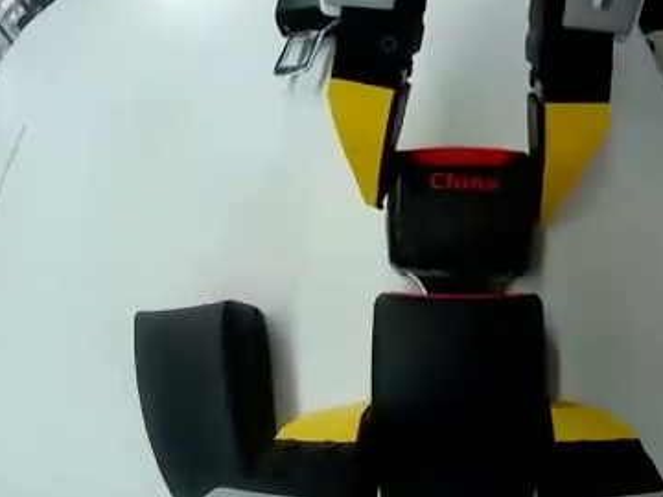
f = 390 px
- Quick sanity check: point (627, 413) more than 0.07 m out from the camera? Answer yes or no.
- yes
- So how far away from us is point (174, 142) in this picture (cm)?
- 20.5 cm
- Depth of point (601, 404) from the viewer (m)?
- 0.105 m
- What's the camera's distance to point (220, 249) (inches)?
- 6.8 in
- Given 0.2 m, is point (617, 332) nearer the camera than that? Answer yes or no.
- yes
